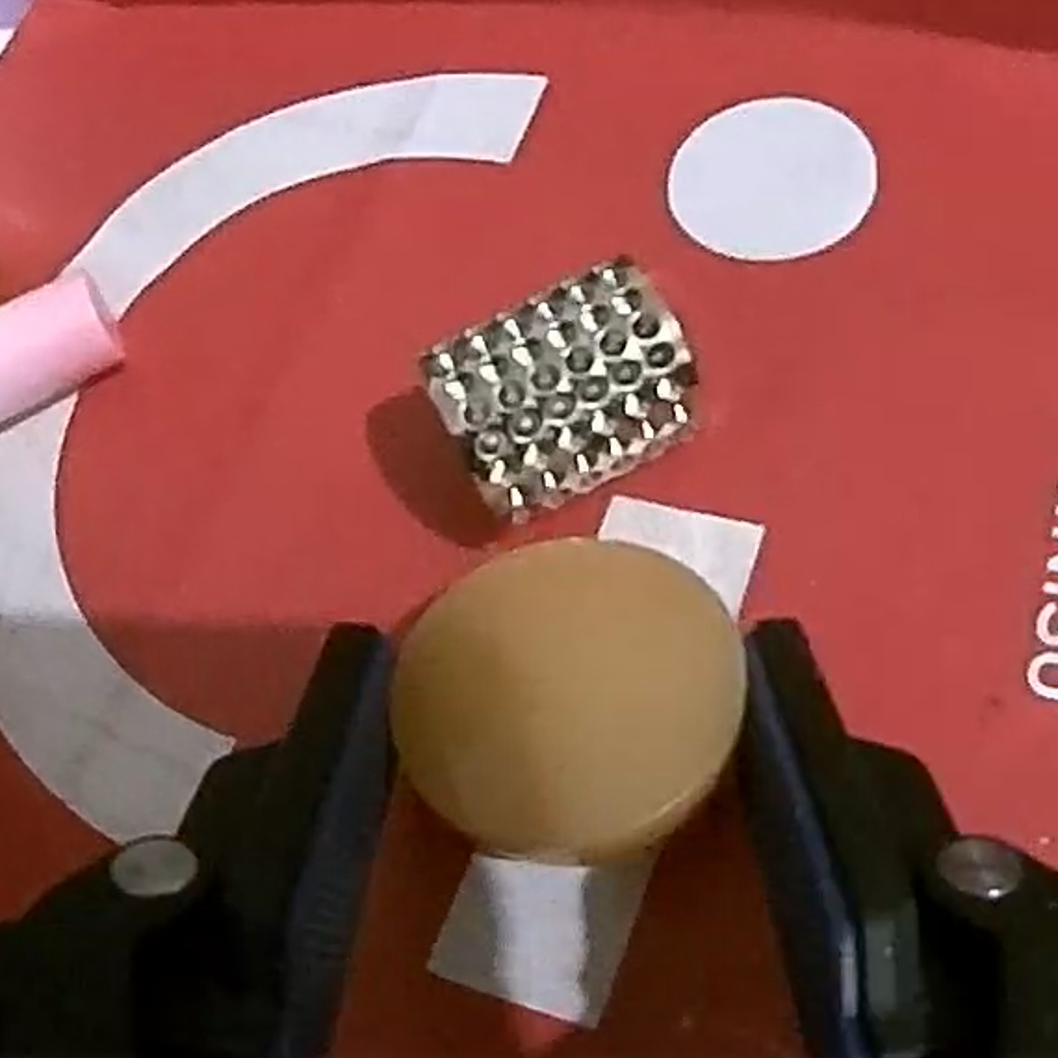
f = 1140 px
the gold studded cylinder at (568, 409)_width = 3 centimetres
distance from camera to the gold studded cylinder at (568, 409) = 13 centimetres
